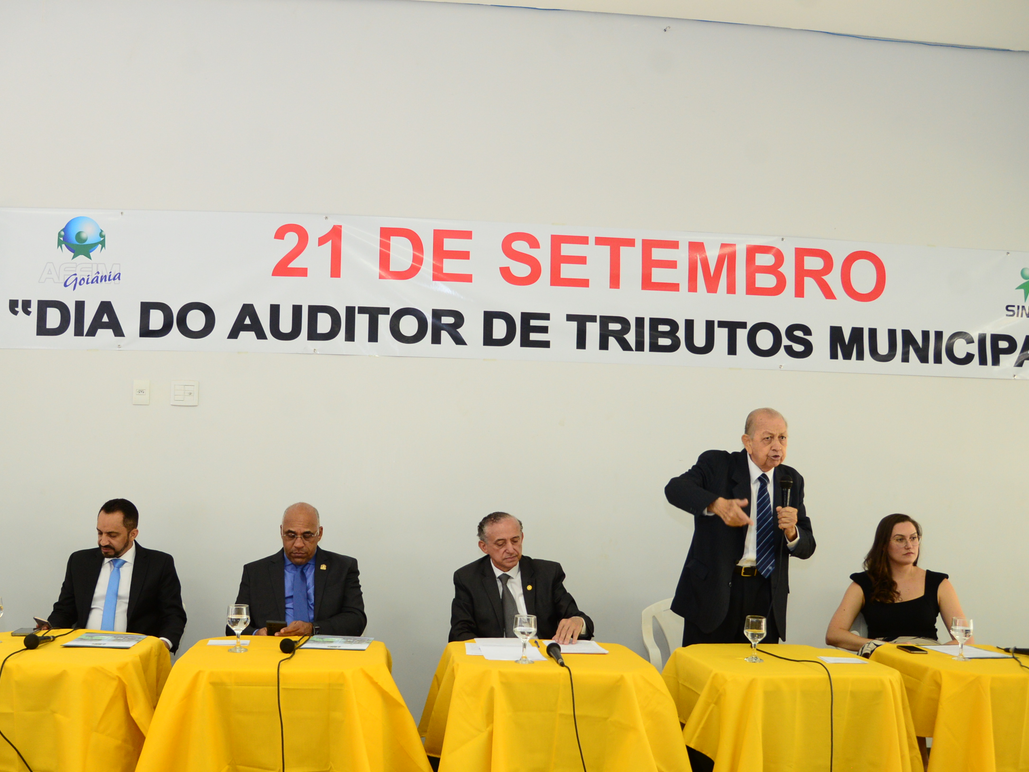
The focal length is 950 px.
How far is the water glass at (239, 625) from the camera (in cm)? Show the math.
Edges: (238, 603), (238, 653)
Actual size ≈ 17.7 cm
Apparent size = 653 - 603 = 50 px
Depth = focal length · actual size / apparent size = 950 · 17.7 / 50 = 336.3 cm
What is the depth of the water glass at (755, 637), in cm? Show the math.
Edges: (756, 615), (752, 662)
Actual size ≈ 17.2 cm
Apparent size = √((756 - 752)² + (662 - 615)²) = 47 px
Depth = focal length · actual size / apparent size = 950 · 17.2 / 47 = 347.7 cm
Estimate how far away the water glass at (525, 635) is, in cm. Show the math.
Edges: (525, 614), (525, 664)
Actual size ≈ 17.4 cm
Apparent size = 664 - 614 = 50 px
Depth = focal length · actual size / apparent size = 950 · 17.4 / 50 = 330.6 cm
